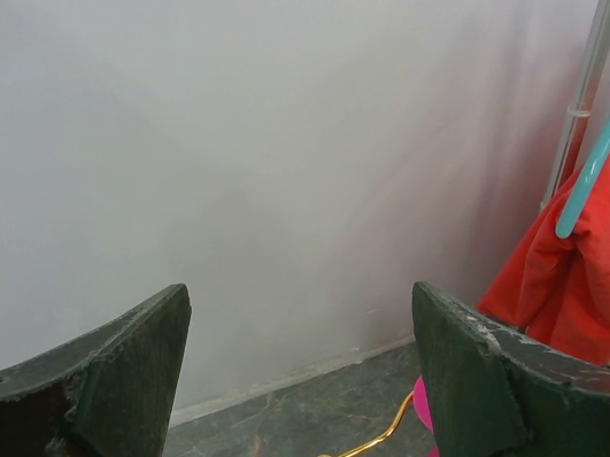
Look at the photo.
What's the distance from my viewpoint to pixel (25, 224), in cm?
The estimated depth of pixel (25, 224) from the camera is 41.7 cm.

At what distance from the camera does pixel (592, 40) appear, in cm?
The camera is separated from pixel (592, 40) by 42.1 cm.

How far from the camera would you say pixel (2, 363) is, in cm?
Along the camera's viewing axis, pixel (2, 363) is 48.7 cm out.

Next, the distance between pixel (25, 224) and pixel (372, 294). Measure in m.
The segment joining pixel (25, 224) and pixel (372, 294) has a length of 0.419 m.

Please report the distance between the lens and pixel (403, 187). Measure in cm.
Looking through the camera, pixel (403, 187) is about 54.3 cm away.

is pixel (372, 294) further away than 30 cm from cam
Yes

